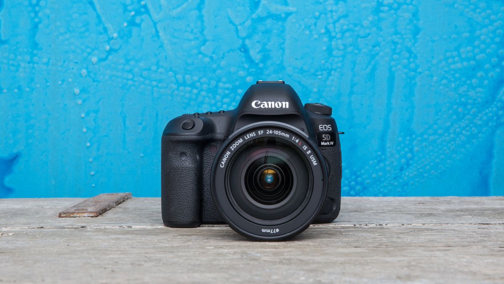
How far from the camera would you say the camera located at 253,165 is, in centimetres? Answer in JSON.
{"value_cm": 62.0}
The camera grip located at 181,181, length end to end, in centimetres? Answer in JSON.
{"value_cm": 7.4}
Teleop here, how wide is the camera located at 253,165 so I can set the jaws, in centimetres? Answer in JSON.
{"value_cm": 14.1}
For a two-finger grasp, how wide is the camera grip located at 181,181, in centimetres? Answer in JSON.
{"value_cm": 3.2}
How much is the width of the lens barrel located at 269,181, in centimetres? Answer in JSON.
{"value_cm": 8.9}
